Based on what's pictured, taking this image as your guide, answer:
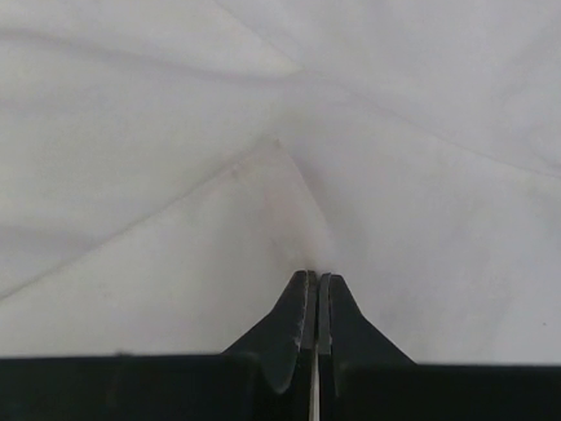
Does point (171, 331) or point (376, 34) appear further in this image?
point (376, 34)

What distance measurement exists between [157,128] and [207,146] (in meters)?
0.018

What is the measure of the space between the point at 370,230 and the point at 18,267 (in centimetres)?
11.5

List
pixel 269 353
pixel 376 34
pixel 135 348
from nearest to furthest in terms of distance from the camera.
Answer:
1. pixel 269 353
2. pixel 135 348
3. pixel 376 34

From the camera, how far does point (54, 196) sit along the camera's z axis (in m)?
0.173

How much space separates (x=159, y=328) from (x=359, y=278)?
6.8cm

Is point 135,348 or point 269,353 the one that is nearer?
point 269,353

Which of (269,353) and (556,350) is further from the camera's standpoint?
(556,350)

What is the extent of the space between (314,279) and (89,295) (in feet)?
0.245

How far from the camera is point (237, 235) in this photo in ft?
0.563

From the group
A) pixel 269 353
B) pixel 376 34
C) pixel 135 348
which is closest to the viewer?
pixel 269 353

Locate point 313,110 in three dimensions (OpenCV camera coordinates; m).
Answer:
(0.012, -0.036, 0.182)

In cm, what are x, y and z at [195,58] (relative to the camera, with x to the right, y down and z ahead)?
(-2.9, -5.3, 18.3)

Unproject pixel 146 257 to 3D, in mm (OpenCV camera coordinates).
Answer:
(-44, 16, 170)

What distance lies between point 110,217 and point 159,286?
28 millimetres

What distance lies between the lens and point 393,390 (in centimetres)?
3.3

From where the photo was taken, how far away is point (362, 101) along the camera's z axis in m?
0.183

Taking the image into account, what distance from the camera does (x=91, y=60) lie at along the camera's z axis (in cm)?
18.2

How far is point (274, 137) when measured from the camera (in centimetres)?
17.9

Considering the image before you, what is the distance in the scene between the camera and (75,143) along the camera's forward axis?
0.177 meters

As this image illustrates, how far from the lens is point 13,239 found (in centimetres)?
17.0

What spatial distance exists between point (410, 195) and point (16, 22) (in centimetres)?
14.9

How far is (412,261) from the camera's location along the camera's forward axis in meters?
0.174
